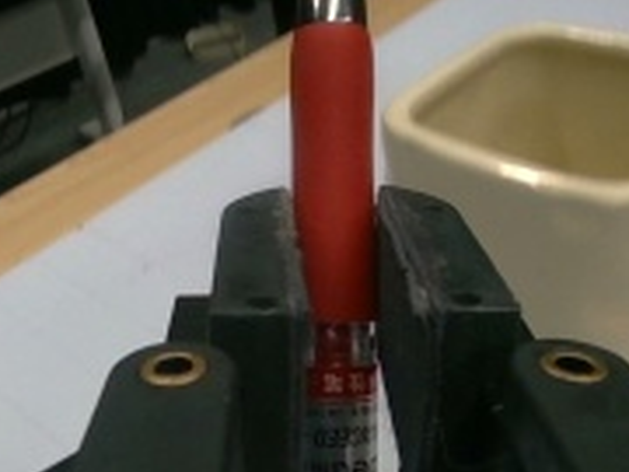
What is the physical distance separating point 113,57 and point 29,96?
0.275 metres

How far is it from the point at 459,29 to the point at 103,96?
142.9 cm

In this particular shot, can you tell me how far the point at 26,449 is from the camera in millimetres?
265

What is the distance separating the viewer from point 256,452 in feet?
0.260

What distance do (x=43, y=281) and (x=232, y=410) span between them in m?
0.302

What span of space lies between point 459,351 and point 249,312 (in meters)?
0.022

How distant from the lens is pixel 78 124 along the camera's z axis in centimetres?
202.6

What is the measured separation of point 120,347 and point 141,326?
0.014m

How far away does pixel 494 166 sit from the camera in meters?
0.182

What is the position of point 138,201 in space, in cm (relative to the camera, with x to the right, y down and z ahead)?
(-9.2, -1.8, 39.4)

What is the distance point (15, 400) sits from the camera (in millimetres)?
286

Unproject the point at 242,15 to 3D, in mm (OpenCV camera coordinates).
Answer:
(-231, -697, 2487)

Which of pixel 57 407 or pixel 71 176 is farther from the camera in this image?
pixel 71 176

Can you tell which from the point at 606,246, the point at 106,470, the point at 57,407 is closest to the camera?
the point at 106,470

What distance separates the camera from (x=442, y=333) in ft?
0.251

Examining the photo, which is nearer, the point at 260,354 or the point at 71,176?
the point at 260,354

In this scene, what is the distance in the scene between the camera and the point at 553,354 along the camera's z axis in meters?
0.077

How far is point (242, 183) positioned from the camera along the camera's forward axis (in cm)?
39.6

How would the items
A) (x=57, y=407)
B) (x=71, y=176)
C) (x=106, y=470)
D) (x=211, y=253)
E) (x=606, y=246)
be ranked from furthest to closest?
(x=71, y=176), (x=211, y=253), (x=57, y=407), (x=606, y=246), (x=106, y=470)

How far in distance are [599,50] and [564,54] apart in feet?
0.036

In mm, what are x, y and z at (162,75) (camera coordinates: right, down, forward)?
(-438, -458, 2219)

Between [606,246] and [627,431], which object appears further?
[606,246]

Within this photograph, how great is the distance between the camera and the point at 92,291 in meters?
0.336
